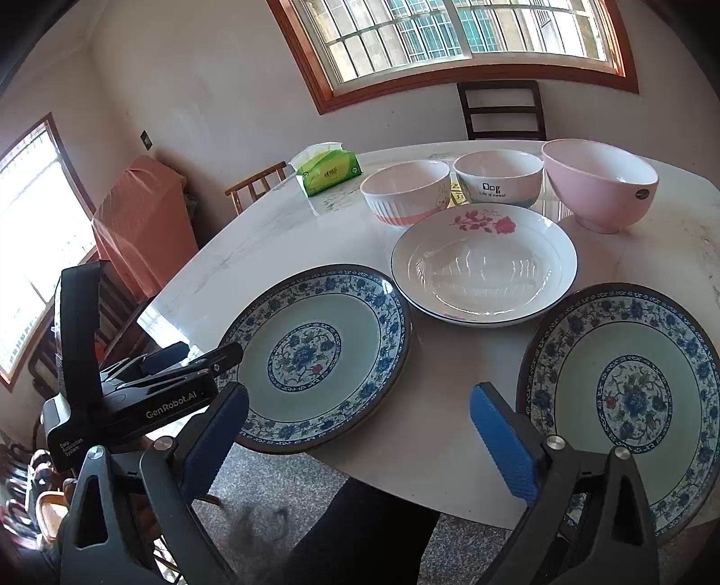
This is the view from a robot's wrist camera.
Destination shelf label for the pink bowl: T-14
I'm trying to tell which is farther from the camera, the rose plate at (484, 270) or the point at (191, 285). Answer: The point at (191, 285).
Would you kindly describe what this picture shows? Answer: A wide-angle view of a pale table set with patterned plates, bowls and a green tissue pack, with black gripper parts in the foreground and windows in the background.
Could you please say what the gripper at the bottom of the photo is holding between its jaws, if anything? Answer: Nothing
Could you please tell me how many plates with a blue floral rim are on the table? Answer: Two plates
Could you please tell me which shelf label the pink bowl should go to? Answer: T-14
